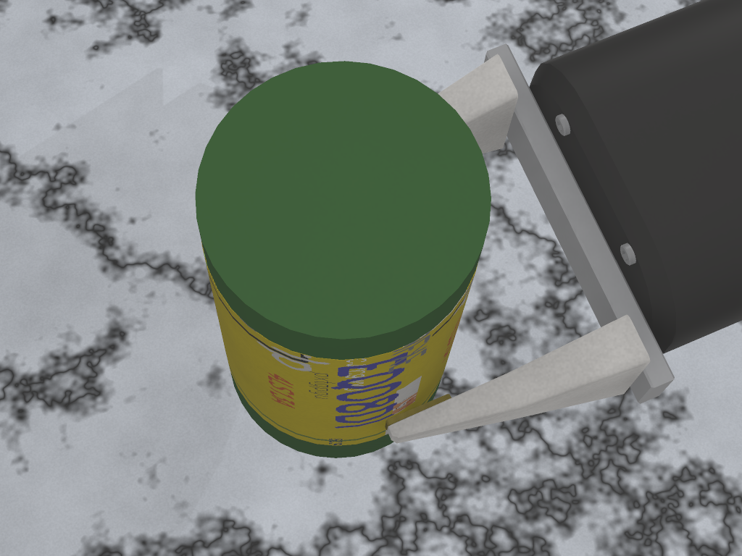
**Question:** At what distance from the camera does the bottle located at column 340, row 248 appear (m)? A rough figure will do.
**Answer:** Around 0.29 m.

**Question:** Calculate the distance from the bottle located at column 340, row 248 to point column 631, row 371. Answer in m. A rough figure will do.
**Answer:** Roughly 0.10 m.

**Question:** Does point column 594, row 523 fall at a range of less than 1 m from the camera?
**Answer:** yes

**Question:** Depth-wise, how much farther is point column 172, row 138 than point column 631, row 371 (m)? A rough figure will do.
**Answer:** Close to 0.28 m.

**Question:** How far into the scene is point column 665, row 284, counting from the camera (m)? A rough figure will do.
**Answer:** It's about 0.35 m away.

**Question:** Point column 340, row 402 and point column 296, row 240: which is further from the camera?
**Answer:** Point column 340, row 402 sits farther back.

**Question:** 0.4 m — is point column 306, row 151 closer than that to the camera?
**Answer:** yes

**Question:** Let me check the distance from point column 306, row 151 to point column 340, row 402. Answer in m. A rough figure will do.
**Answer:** ~0.06 m

